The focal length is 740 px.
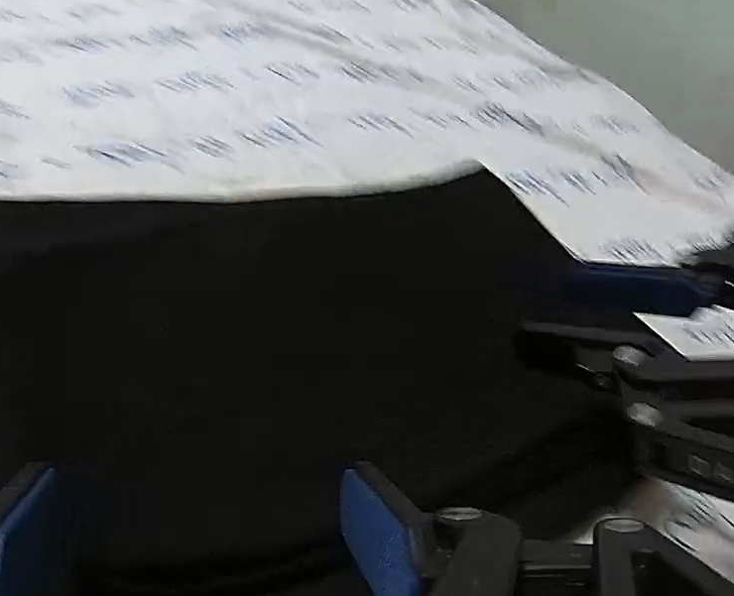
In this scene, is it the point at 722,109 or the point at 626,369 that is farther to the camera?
the point at 722,109

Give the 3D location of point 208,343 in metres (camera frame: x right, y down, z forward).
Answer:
(-0.051, 0.015, 0.237)

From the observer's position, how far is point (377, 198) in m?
0.33

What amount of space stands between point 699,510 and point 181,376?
0.611 feet

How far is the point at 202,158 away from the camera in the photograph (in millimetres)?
333

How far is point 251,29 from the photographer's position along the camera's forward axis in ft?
1.56

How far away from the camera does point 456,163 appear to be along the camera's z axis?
0.40 meters

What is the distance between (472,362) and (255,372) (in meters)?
0.08

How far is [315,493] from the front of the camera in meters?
0.20

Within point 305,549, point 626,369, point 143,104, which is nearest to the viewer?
point 305,549

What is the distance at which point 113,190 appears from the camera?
11.60 inches

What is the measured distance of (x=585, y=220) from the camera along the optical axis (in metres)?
0.39

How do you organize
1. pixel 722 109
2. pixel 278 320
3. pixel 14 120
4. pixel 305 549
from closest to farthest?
pixel 305 549, pixel 278 320, pixel 14 120, pixel 722 109

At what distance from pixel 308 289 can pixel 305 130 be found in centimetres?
13.8

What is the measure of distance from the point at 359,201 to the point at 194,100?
0.12m

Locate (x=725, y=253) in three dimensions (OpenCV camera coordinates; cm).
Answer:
(13.5, -1.6, 25.4)

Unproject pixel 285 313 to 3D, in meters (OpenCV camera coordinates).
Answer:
(-0.029, 0.006, 0.259)

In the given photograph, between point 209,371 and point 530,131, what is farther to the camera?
point 530,131

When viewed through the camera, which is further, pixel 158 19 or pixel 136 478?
pixel 158 19

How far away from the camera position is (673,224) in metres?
0.42

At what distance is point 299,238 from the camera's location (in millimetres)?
288

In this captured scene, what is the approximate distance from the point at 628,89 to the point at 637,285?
0.64m

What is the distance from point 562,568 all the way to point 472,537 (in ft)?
0.04
